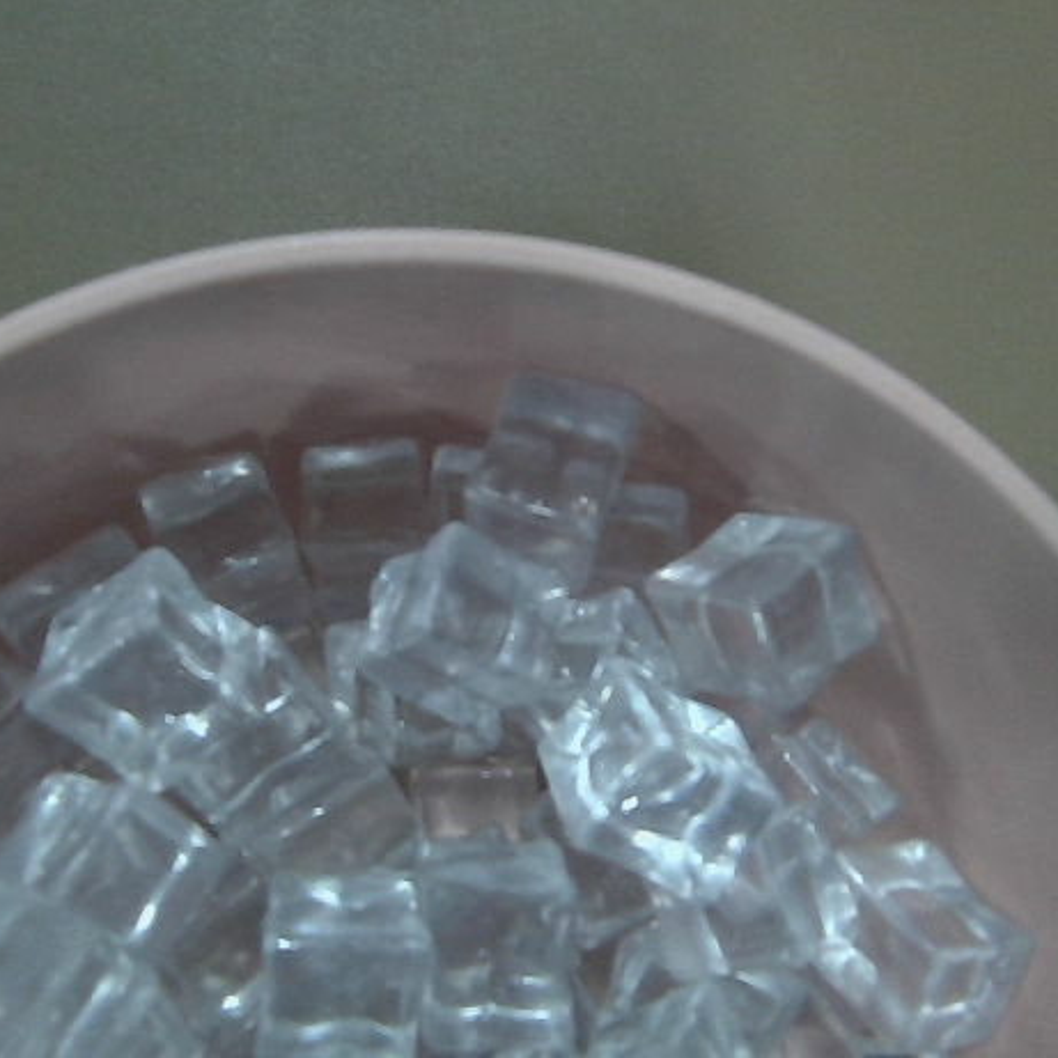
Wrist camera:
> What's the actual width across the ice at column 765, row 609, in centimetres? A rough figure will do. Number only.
3
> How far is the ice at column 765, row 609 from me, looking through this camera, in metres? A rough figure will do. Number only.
0.16
